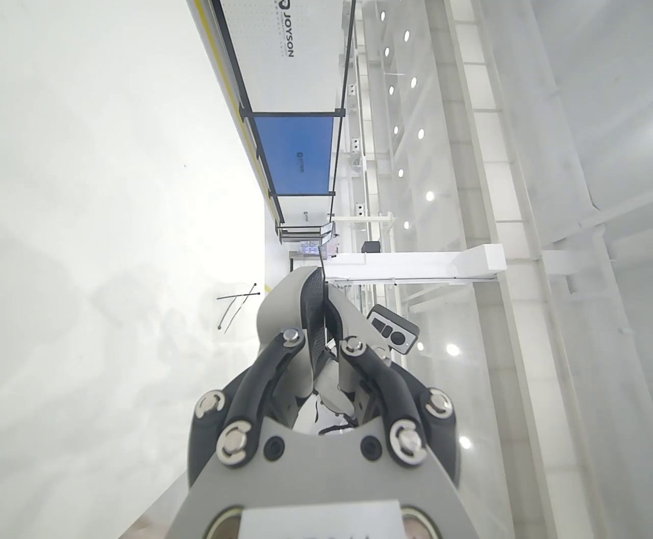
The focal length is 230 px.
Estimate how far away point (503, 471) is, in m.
2.783
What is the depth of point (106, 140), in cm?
17.2
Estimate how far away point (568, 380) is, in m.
2.594
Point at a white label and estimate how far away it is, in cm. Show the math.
Pixel: (361, 519)
Edge pixels: (241, 519), (401, 519)
Apparent size = 401 - 241 = 160 px
Real size ~ 3.4 cm
Depth = focal length * real size / apparent size = 230 * 3.4 / 160 = 4.9 cm
